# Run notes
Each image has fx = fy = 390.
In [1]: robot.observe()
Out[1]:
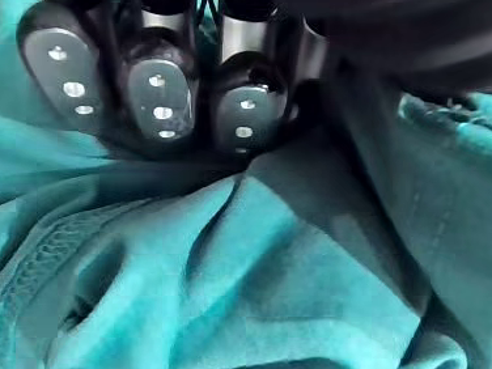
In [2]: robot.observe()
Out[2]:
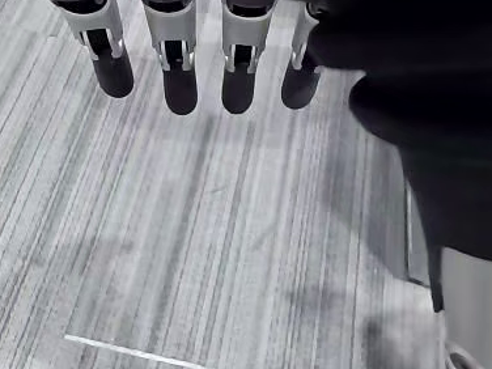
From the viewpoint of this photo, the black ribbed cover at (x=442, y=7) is 6.7 cm away.
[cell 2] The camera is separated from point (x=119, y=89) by 16.3 cm.
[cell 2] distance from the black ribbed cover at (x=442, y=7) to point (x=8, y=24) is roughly 81.3 cm
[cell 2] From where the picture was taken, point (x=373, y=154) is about 66.9 cm away.
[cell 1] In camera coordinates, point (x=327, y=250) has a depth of 7.9 cm.
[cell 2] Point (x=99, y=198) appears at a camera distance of 59.9 cm.
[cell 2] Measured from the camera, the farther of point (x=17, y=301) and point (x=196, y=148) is point (x=196, y=148).
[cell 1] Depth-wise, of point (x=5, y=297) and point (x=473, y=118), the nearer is point (x=473, y=118).
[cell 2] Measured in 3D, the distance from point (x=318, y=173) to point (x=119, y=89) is 51.4 cm.
